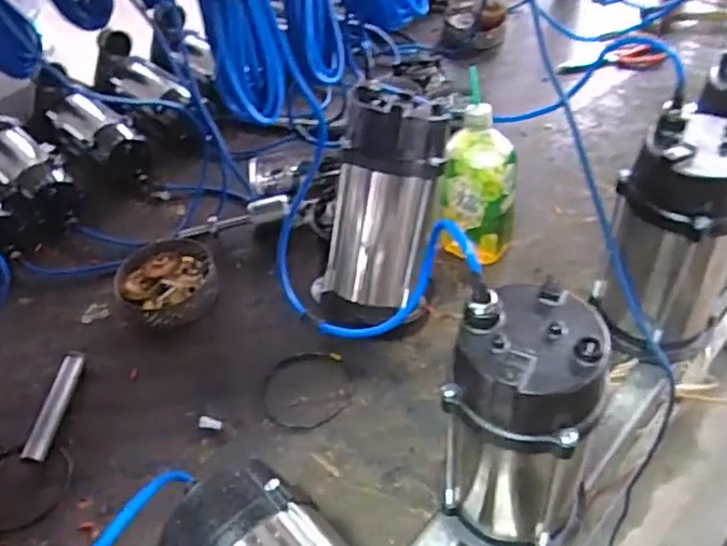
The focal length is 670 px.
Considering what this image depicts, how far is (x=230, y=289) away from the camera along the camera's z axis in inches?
36.55

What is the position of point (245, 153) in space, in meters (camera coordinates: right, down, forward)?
(-0.197, -0.199, 1.115)

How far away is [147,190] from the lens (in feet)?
3.536

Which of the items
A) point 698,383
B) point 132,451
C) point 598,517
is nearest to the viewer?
point 132,451

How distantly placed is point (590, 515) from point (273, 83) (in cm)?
106.0

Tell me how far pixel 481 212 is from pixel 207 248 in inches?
15.55

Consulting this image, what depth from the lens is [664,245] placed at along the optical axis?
71.3 cm

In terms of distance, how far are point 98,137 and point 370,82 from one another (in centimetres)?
53.3

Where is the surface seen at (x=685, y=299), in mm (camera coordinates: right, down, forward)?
(349, 29, 725)

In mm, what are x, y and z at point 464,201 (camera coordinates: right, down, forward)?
(127, -90, 840)

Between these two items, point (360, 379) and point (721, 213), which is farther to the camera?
point (360, 379)

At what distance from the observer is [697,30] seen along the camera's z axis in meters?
1.258

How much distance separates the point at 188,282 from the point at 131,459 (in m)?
0.249

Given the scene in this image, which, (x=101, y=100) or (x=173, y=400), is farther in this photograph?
(x=101, y=100)

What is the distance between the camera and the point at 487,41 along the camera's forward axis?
128.4 cm

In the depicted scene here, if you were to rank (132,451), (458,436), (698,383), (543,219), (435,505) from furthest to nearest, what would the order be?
(698,383), (543,219), (132,451), (435,505), (458,436)

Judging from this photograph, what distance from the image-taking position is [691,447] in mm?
1462

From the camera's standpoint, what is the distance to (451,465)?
0.597 metres

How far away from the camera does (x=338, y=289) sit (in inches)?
31.39

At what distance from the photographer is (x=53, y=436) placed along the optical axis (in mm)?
762

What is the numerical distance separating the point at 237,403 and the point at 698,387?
1068 millimetres

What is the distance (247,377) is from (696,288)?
1.713 ft

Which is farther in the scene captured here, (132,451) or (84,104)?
(84,104)
